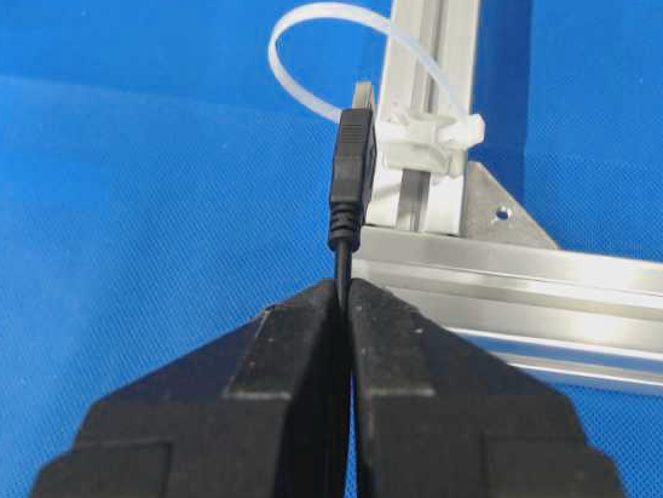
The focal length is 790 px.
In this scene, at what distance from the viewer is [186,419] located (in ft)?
0.25

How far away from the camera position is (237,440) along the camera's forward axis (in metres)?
0.07

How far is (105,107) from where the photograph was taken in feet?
0.92

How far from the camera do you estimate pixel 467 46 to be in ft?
0.86

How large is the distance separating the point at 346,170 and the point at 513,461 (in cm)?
10.3

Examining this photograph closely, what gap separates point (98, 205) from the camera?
0.26 metres

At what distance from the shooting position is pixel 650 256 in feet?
0.81

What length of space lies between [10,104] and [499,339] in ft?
0.62

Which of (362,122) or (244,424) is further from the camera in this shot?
(362,122)

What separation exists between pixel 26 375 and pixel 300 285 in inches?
3.34

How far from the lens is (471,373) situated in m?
0.09

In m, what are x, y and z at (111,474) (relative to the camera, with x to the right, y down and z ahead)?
(-0.019, 0.020, 0.068)

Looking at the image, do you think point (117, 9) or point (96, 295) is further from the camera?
point (117, 9)

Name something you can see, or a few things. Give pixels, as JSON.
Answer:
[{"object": "wire", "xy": [355, 170]}]

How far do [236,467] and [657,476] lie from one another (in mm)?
179

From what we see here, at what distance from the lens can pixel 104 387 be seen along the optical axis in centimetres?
22.9

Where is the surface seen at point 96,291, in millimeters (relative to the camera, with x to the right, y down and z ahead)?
(-73, 13, 244)

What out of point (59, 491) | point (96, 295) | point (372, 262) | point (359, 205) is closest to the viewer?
point (59, 491)
